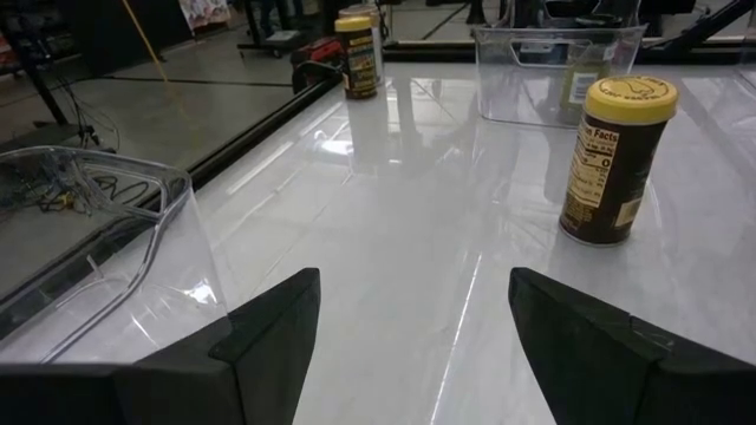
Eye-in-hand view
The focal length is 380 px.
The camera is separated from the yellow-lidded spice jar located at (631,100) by 21.8 cm.
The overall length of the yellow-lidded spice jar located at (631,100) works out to 11.4 cm.
